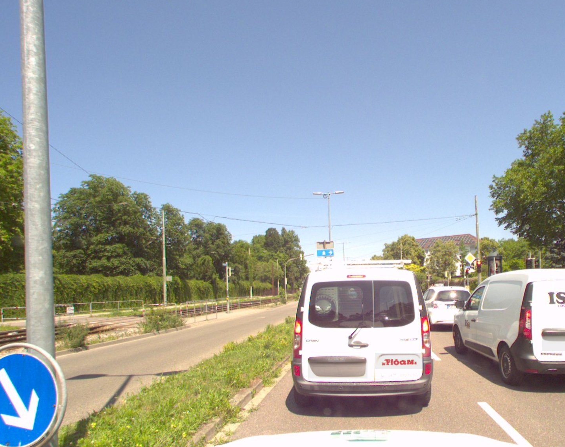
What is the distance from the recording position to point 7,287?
26840mm

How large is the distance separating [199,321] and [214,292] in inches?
1577

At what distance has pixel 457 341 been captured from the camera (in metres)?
7.89

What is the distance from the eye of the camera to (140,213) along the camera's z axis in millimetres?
47187

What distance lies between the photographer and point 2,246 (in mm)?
27452

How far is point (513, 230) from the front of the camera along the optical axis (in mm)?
41821

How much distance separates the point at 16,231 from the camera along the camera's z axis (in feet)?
91.5

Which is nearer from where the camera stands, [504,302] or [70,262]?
[504,302]

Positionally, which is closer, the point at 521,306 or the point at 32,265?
the point at 521,306

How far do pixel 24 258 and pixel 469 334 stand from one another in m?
29.8

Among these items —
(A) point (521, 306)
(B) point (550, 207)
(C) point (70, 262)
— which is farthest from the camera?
(C) point (70, 262)

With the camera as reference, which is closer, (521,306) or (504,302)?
(521,306)

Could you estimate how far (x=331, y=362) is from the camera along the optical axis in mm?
4264

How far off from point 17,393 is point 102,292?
30.9 m

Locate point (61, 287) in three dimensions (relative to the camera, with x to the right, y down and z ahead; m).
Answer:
(-15.66, 4.89, 31.04)

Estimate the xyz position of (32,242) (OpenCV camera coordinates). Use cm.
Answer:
(-1585, 151, 2869)

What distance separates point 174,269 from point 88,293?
69.3ft

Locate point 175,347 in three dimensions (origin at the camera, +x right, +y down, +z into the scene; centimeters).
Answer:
(-291, 346, 1106)

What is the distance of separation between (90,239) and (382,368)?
4625 centimetres

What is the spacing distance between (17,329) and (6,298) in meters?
7.28

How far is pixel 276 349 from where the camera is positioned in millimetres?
7929

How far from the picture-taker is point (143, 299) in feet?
135

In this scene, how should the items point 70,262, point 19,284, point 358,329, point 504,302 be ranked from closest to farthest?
point 358,329 → point 504,302 → point 19,284 → point 70,262
